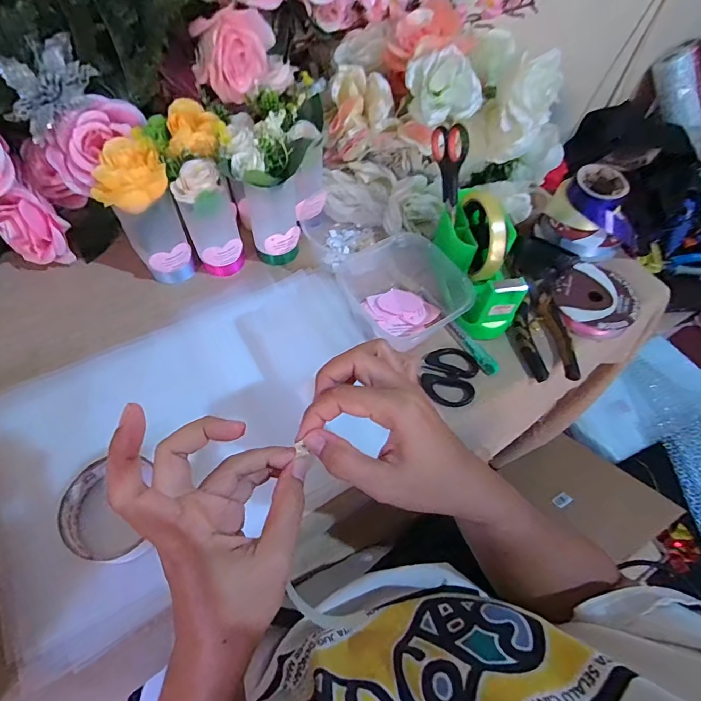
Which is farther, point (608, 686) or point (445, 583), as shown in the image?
point (445, 583)

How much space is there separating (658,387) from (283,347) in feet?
3.157

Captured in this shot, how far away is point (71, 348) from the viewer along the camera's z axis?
44.5 centimetres

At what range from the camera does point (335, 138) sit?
20.78 inches

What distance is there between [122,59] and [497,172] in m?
0.452

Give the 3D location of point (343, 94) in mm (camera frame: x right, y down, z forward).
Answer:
(-8, -296, 492)

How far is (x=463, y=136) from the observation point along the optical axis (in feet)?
1.310

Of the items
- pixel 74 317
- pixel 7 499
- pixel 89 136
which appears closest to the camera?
pixel 7 499

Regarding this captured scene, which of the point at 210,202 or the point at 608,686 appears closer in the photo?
the point at 608,686

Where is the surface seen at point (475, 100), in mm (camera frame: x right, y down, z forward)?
(139, -278, 473)

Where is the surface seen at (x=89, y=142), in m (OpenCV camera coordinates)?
(-0.242, -0.193, 0.394)

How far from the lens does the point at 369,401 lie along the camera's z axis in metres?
0.254

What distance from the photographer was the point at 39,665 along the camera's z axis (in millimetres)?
303

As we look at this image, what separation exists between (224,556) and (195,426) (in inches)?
2.81

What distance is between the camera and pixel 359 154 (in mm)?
532

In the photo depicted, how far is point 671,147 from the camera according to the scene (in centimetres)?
78.6

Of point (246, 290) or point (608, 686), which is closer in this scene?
point (608, 686)

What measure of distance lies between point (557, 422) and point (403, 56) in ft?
1.974

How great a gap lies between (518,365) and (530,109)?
287 millimetres

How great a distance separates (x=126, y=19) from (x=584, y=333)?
0.540m

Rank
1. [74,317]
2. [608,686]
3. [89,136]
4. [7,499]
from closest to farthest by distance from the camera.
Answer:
[608,686], [7,499], [89,136], [74,317]

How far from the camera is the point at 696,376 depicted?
0.993 meters

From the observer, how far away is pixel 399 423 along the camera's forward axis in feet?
0.828
